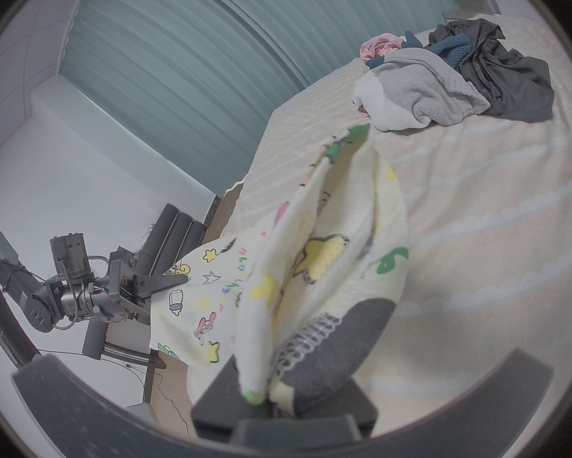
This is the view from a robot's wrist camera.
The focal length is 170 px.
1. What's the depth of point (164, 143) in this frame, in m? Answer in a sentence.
I'd say 1.433 m.
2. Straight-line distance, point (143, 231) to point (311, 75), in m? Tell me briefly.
Just about 2.038 m.
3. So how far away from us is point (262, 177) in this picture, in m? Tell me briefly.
Somewhere near 0.545 m.
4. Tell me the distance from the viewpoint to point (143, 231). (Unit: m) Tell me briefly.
Maybe 1.349 m.
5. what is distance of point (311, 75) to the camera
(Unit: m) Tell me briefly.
Depth: 0.967 m.
